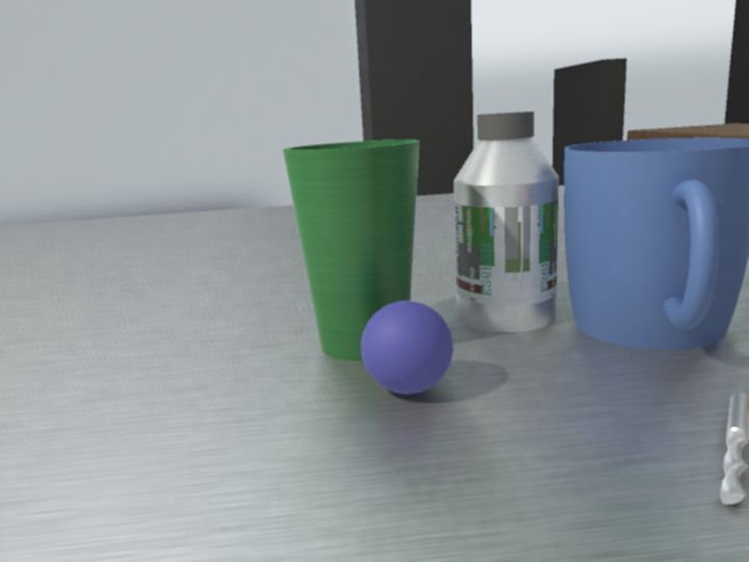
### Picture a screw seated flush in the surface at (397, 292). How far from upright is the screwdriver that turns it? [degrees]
84°

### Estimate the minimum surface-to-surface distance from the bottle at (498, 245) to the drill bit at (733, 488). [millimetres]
109 millimetres

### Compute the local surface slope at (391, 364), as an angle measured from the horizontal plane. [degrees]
90°

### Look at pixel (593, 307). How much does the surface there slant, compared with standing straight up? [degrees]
8°

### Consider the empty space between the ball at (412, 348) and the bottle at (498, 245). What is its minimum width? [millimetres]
62 millimetres

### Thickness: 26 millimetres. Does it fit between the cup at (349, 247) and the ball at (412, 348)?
no

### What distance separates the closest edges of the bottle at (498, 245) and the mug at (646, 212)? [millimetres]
3 millimetres

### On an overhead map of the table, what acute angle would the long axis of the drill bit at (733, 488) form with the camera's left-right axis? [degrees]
59°

